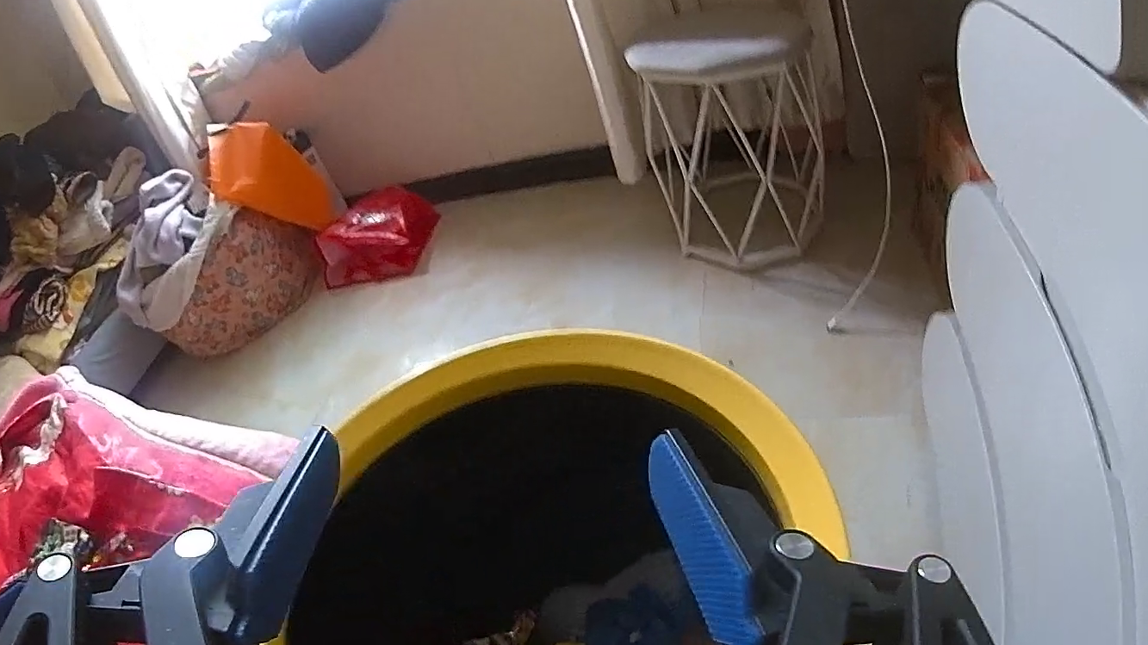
<question>Camera distance of the red bag seen at (381, 237)?</question>
<answer>143 centimetres</answer>
<question>Any idea how wide the red bag seen at (381, 237) is?</question>
<answer>36 centimetres</answer>
<question>For the log: distance between the red bag seen at (381, 237) and the orange bag seen at (257, 170)?</question>
<answer>41 centimetres</answer>
